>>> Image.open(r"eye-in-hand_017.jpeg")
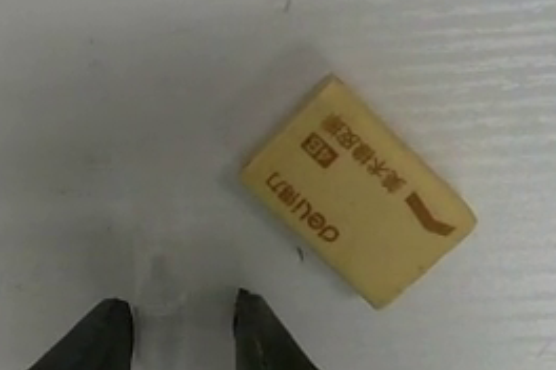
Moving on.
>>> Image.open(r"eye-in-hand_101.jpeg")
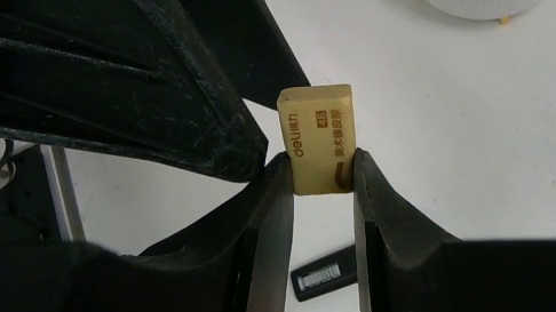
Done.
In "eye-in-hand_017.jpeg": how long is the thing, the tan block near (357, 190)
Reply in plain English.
Best guess, 3.3 centimetres.

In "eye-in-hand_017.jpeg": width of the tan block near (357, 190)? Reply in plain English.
2.2 centimetres or so.

